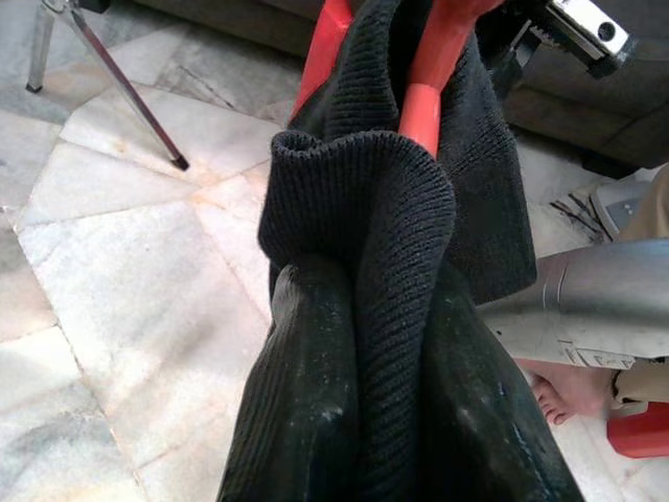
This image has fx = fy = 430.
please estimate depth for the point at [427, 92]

About 0.093 m from the camera.

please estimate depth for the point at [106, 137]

About 0.972 m from the camera.

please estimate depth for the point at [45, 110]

About 0.976 m from the camera.

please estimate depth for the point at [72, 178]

About 0.912 m from the camera.

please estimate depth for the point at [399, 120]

About 0.091 m from the camera.

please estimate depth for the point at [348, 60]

About 0.088 m from the camera.

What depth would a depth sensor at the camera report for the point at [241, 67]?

Around 1.152 m.

